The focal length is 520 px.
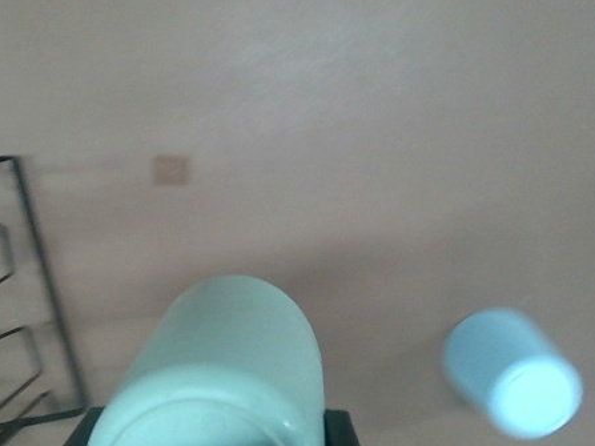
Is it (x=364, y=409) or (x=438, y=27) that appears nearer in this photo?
(x=438, y=27)

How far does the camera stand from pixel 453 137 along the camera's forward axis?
408 millimetres

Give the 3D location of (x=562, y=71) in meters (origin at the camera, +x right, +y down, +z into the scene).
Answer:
(0.197, -0.113, 0.404)

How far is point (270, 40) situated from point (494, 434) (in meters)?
0.370

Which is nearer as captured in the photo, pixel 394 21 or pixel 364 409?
pixel 394 21

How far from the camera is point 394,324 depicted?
0.425 meters

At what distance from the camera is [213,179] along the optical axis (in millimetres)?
409

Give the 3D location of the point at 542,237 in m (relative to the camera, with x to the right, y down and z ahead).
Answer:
(0.191, 0.012, 0.419)

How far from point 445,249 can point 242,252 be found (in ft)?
0.529

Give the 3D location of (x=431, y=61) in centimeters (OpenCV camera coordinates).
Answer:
(10.0, -12.1, 40.1)

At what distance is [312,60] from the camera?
400 mm

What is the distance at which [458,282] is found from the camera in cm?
42.2

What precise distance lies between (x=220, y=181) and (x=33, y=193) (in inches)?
6.10

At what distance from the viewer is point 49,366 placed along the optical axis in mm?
426

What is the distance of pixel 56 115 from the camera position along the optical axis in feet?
1.315

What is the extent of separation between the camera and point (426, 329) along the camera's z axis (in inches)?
16.78

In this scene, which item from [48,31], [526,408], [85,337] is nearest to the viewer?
[526,408]

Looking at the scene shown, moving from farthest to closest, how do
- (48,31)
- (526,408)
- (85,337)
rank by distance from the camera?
(85,337), (48,31), (526,408)

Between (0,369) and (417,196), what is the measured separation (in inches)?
15.13

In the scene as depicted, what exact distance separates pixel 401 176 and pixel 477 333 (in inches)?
5.22

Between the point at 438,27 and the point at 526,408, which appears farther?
the point at 438,27

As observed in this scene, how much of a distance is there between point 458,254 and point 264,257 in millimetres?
155

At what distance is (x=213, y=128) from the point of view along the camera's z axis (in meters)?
0.405
